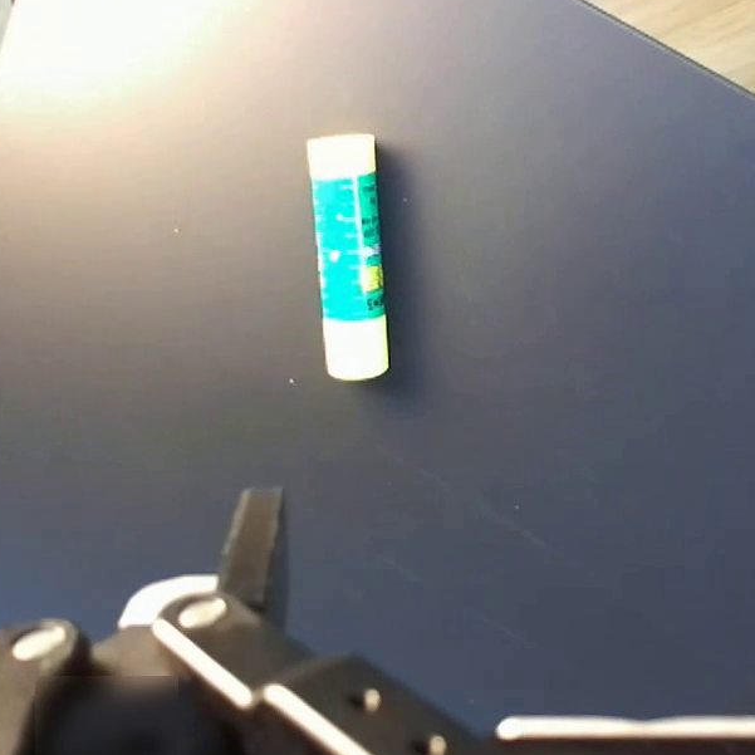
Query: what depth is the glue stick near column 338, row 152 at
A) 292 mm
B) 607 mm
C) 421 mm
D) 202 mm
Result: C) 421 mm
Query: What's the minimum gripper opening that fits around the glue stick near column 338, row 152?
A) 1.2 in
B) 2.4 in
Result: A) 1.2 in
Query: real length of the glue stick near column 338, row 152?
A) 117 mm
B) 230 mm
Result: A) 117 mm
